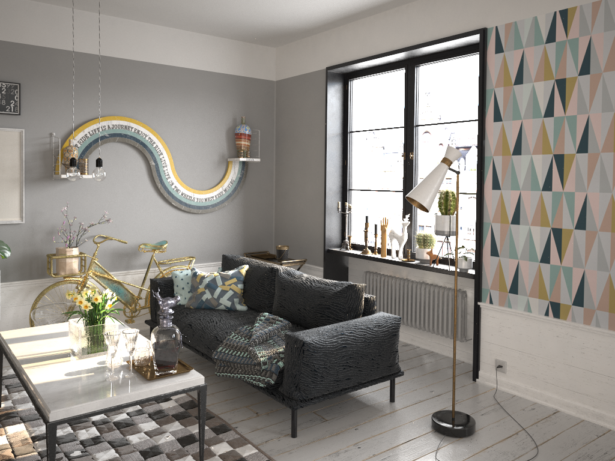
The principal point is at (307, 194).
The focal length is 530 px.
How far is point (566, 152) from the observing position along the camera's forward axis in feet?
11.3

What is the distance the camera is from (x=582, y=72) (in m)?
3.37

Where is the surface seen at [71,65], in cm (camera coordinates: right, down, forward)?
(-212, -115, 476)

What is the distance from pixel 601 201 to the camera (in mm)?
3286

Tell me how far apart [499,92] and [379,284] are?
2151mm

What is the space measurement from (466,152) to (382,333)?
3914 centimetres

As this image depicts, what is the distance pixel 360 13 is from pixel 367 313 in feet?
8.84

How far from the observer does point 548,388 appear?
3561mm

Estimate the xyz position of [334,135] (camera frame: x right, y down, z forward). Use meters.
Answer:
(0.28, -0.59, 5.39)

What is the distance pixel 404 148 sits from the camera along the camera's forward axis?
4813 millimetres

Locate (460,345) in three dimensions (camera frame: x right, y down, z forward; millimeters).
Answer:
(1282, 1269, 4458)

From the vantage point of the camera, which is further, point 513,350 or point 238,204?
point 238,204

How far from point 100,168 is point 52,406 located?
1.29 meters

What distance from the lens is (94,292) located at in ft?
10.2

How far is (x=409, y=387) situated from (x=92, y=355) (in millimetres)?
2186

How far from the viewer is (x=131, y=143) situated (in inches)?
200

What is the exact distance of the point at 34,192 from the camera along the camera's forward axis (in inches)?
182

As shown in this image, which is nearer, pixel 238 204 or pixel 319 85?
pixel 319 85

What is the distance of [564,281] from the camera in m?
3.47

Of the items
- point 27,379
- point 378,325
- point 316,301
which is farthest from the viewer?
point 316,301

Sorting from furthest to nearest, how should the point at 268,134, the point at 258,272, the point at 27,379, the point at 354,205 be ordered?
the point at 268,134
the point at 354,205
the point at 258,272
the point at 27,379

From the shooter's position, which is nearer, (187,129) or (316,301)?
(316,301)

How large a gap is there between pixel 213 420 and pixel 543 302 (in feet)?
7.51
